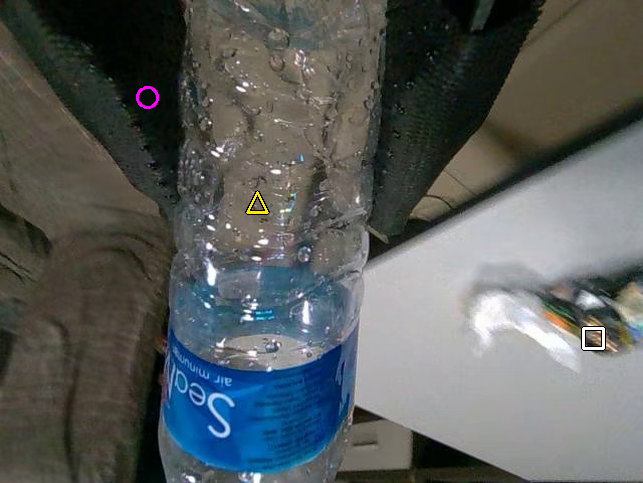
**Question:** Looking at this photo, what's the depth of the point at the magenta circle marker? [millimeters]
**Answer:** 62 mm

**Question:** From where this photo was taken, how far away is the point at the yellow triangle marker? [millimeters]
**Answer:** 71 mm

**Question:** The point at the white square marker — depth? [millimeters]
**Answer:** 276 mm

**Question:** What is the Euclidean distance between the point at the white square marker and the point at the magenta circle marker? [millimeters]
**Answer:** 312 mm

